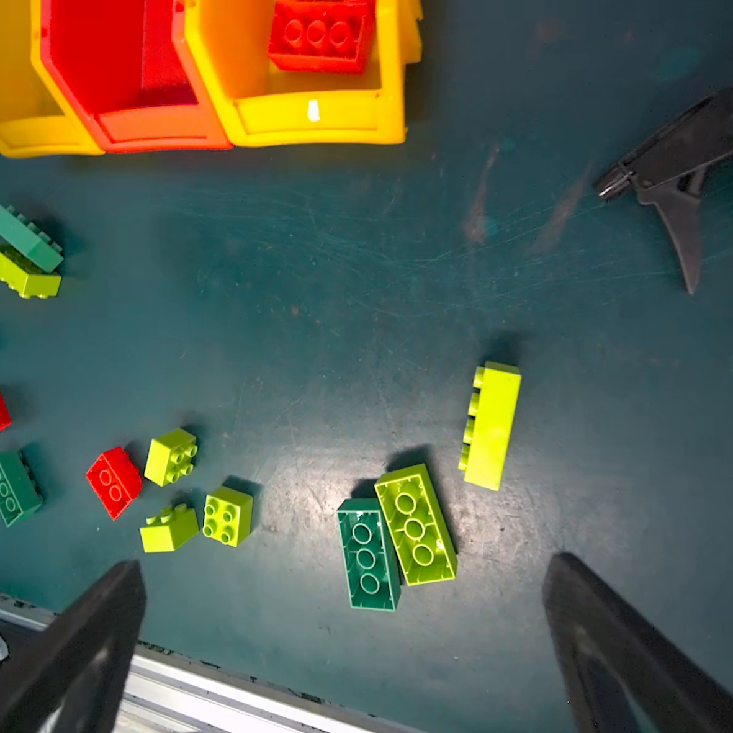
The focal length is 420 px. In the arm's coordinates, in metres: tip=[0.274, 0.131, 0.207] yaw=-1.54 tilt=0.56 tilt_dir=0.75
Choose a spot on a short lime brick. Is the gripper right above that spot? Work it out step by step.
Short lime brick: pixel (171, 451)
Where the gripper would land: (437, 408)
Offset right in the image ≈ -0.197 m
Offset up in the image ≈ -0.041 m
Image right, in the arm's axes = (cos(yaw), sin(yaw)) = (cos(-1.54), sin(-1.54)) = (0.031, -1.000)
Image up, in the arm's axes = (-sin(yaw), cos(yaw)) = (1.000, 0.031)
Move = offset right · image right + offset up · image up = -0.197 · (0.031, -1.000) + (-0.041) · (1.000, 0.031) = (-0.047, 0.196) m
Goal = tip + move = (0.274, 0.131) + (-0.047, 0.196) = (0.227, 0.327) m
Distance to move = √((-0.047)² + 0.196²) = 0.202 m
Lined up (within 0.02 m)? 0.202 ≥ 0.02, so no
